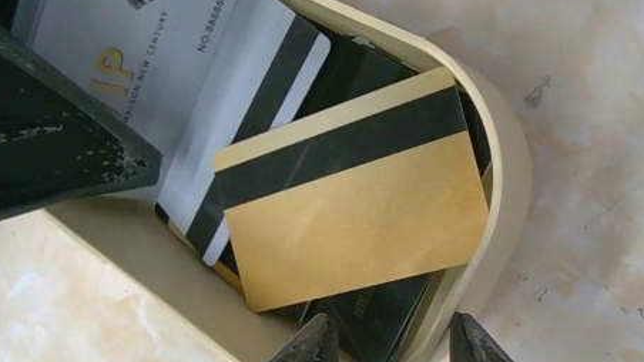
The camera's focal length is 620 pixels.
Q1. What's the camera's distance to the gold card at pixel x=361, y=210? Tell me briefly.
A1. Close to 18.0 centimetres.

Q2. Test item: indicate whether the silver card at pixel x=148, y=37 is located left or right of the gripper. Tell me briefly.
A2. Left.

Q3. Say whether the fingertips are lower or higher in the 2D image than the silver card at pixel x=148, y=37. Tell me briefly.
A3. The fingertips are lower in the 2D image.

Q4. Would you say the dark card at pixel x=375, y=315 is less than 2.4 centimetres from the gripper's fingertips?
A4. no

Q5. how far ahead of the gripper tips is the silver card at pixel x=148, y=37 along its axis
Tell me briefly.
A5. 9.7 centimetres in the pointing direction.

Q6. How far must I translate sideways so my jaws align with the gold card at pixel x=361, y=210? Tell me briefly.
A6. Estimate: 1.0 centimetres to the left.

